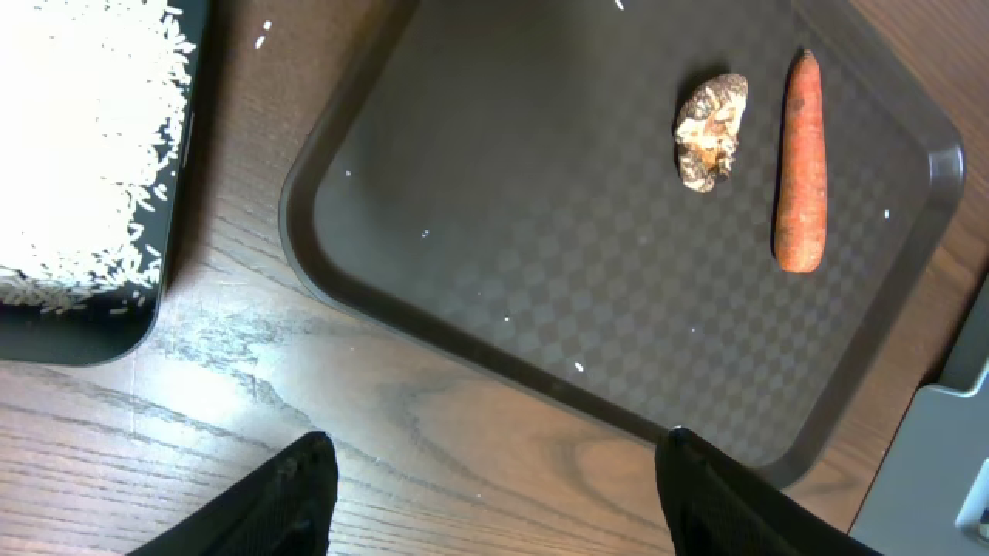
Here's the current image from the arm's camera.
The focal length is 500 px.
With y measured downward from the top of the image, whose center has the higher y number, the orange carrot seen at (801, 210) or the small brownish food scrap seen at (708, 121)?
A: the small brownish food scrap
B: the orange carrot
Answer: B: the orange carrot
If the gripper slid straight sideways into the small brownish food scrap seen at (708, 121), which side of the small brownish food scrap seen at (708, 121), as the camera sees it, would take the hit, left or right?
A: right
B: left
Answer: B: left
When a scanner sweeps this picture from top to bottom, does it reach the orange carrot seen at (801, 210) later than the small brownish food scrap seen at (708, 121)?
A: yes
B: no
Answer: A: yes
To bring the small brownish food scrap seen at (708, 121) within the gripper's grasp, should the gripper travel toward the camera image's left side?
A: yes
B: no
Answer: B: no
